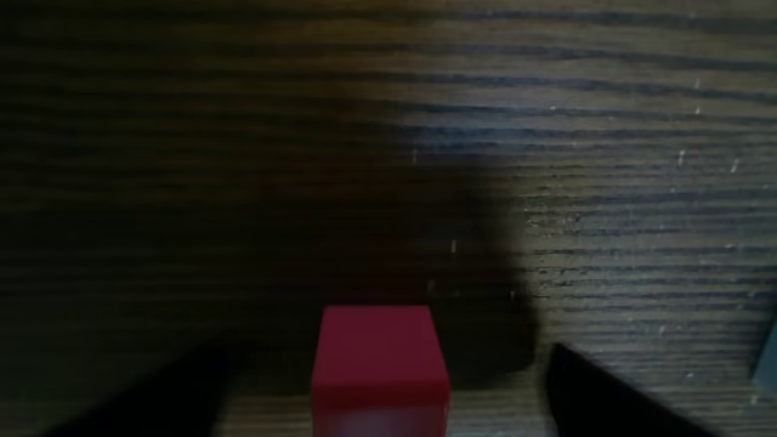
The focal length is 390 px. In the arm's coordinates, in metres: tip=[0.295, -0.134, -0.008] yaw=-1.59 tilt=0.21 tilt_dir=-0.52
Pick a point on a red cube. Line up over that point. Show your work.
Red cube: pixel (379, 372)
Going straight down, the gripper lands at: (380, 353)
Offset right in the image ≈ -0.001 m
Offset up in the image ≈ 0.013 m (as if seen from straight overhead; perspective puts the point's pixel below the landing spot)
Image right, in the arm's axes = (cos(yaw), sin(yaw)) = (cos(-1.59), sin(-1.59)) = (-0.019, -1.000)
Image up, in the arm's axes = (-sin(yaw), cos(yaw)) = (1.000, -0.019)
Move = offset right × image right + offset up × image up = -0.001 × (-0.019, -1.000) + 0.013 × (1.000, -0.019) = (0.013, 0.001) m
Goal = tip + move = (0.295, -0.134) + (0.013, 0.001) = (0.308, -0.133) m
Distance to move = √(0.013² + 0.001²) = 0.013 m
Lined up before the move (within 0.02 m)? 0.013 < 0.02, so yes
